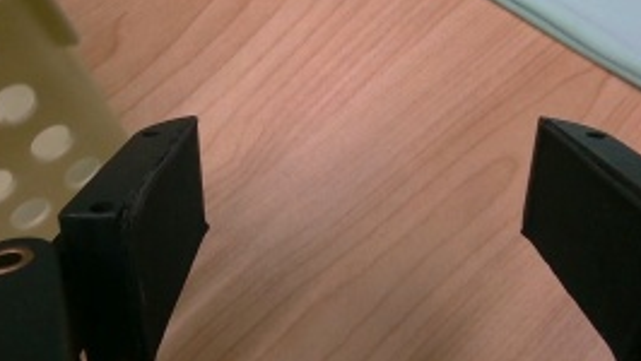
Which one is closer to the lens, the spot at pixel (x=312, y=155) or the spot at pixel (x=100, y=268), in this image?

The spot at pixel (x=100, y=268)

Which one is closer to the lens, the spot at pixel (x=384, y=32) or the spot at pixel (x=439, y=169), in this image?

The spot at pixel (x=439, y=169)

Which one is closer to the lens, the spot at pixel (x=169, y=114) or the spot at pixel (x=355, y=273), in this image?

The spot at pixel (x=355, y=273)

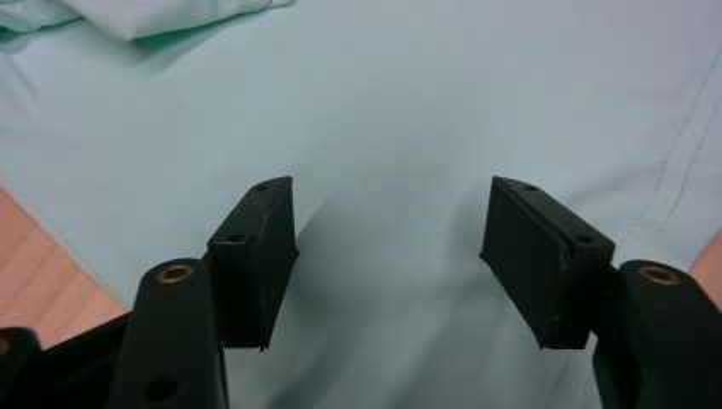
Which one is closer to the lens, the spot at pixel (x=310, y=201) or the cloth at (x=409, y=109), in this image?

The spot at pixel (x=310, y=201)

Which one is closer to the lens, the spot at pixel (x=605, y=111) or the spot at pixel (x=411, y=311), in this image?

The spot at pixel (x=411, y=311)

Which one is closer to the lens, the spot at pixel (x=351, y=16) or the spot at pixel (x=654, y=222), in this image?

The spot at pixel (x=654, y=222)

